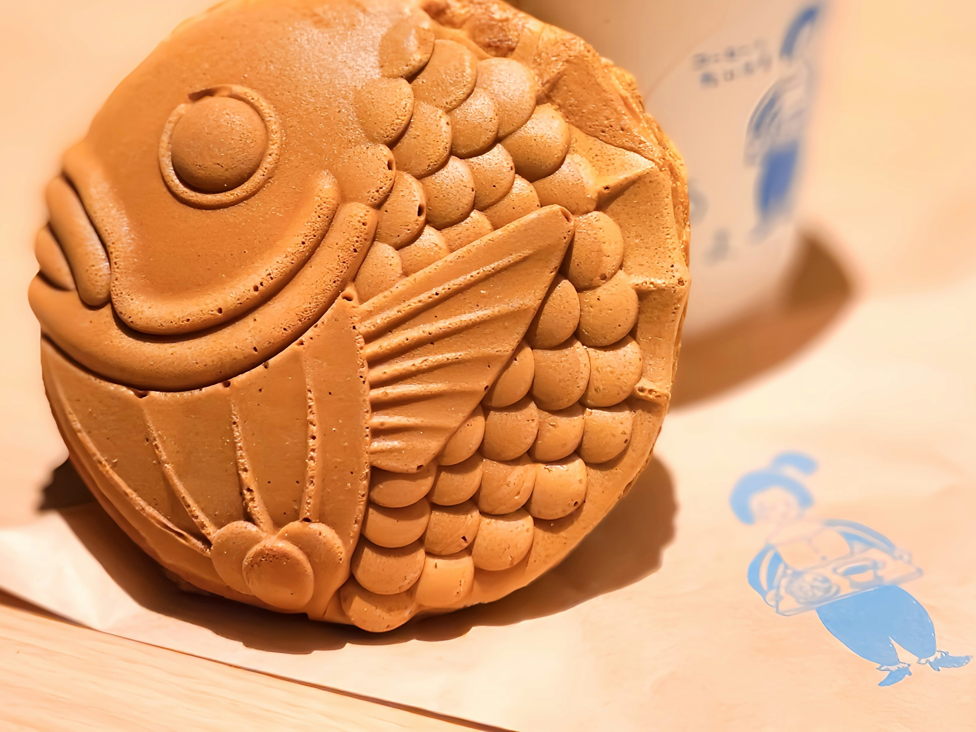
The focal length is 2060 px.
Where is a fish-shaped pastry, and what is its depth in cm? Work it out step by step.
Pixel: (364, 298)
Opposite edges: (104, 503), (629, 85)
Apparent size = √((629 - 104)² + (503 - 85)²) = 671 px
Real size ≈ 10.1 cm
Depth = focal length · real size / apparent size = 2060 · 10.1 / 671 = 31.0 cm
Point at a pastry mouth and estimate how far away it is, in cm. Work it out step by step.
Pixel: (213, 343)
Opposite edges: (70, 357), (353, 276)
Apparent size = √((353 - 70)² + (357 - 276)²) = 294 px
Real size ≈ 4.3 cm
Depth = focal length · real size / apparent size = 2060 · 4.3 / 294 = 30.1 cm
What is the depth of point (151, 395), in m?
0.306
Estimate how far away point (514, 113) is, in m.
0.313
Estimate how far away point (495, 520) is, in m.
0.313
